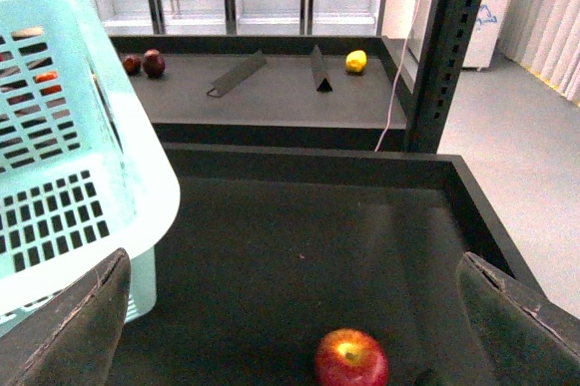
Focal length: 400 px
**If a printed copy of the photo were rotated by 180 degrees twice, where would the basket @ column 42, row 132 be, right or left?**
left

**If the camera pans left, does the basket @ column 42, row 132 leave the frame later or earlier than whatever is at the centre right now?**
later

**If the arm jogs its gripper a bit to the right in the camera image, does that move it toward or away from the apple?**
toward

